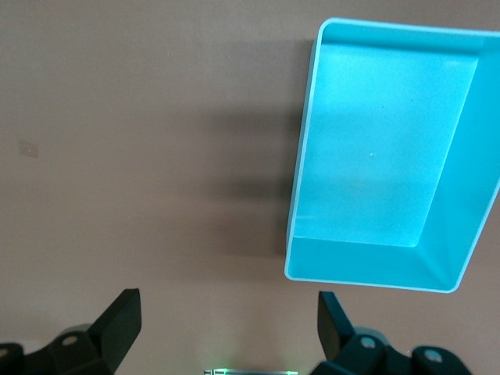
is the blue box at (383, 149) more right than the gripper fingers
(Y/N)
Y
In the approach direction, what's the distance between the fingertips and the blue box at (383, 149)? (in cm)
29.1 cm
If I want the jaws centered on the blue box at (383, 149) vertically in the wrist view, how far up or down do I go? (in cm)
8.4 cm up
